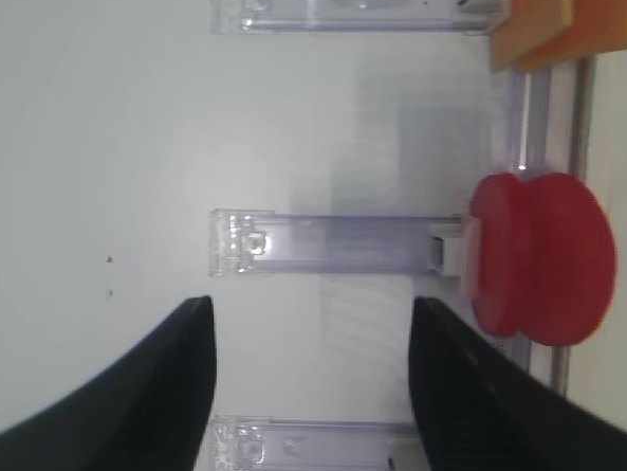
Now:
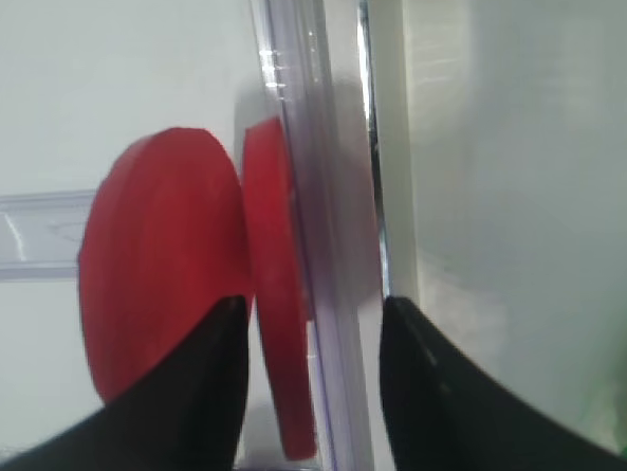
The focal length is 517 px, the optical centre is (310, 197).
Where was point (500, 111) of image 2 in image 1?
[625, 188]
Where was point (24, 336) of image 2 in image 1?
[284, 317]
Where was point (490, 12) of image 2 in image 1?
[624, 138]
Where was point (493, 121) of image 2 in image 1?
[621, 193]
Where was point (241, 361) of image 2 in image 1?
on the gripper
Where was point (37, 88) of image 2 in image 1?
[352, 149]
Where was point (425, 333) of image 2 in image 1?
on the gripper
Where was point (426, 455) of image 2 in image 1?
on the gripper
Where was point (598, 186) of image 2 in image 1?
out of view
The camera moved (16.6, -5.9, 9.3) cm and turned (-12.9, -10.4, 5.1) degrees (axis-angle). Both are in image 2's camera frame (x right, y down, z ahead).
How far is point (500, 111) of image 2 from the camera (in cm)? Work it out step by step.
In image 1: (625, 188)
Lens distortion: small
Without the rotation = (625, 188) rotated by (12.9, 10.4, -5.1) degrees = (780, 20)
Parallax in x = 780 - 500 = 280 px
Pixels from centre = 780 - 310 = 470 px
Depth = (focal length × move right - pixels from centre × move ahead) / parallax = (517 × 16.6 - 470 × 9.3) / 280 = (8582.2 - 4371) / 280 = 4211.2 / 280 = 15.0 cm
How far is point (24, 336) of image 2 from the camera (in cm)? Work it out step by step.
In image 1: (284, 317)
Lens distortion: small
Without the rotation = (284, 317) rotated by (12.9, 10.4, -5.1) degrees = (383, 196)
Parallax in x = 383 - 24 = 359 px
Pixels from centre = 383 - 310 = 73 px
Depth = (focal length × move right - pixels from centre × move ahead) / parallax = (517 × 16.6 - 73 × 9.3) / 359 = (8582.2 - 678.9) / 359 = 7903.3 / 359 = 22.0 cm
